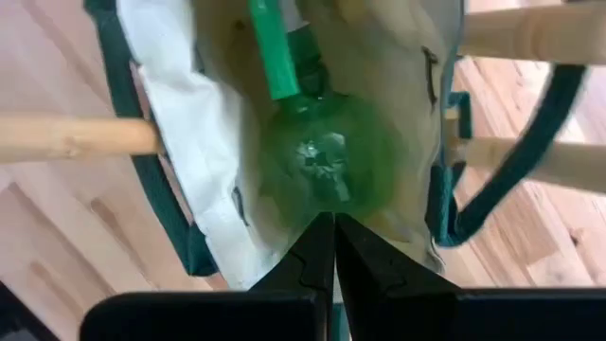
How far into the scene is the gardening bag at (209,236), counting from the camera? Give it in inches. Approx. 5.5 inches
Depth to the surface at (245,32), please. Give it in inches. Approx. 7.5 inches
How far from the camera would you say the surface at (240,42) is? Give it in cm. Approx. 18.8 centimetres
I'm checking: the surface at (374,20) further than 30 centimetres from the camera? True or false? False
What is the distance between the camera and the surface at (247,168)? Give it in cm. Approx. 16.4 centimetres
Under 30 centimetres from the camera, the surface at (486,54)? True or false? True
